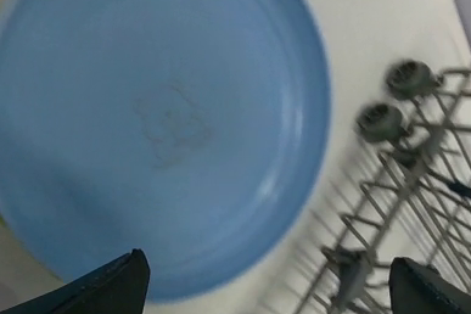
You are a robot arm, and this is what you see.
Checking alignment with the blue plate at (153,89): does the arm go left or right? It's left for the blue plate.
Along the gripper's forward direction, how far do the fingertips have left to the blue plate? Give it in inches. The blue plate: 5.2 inches.
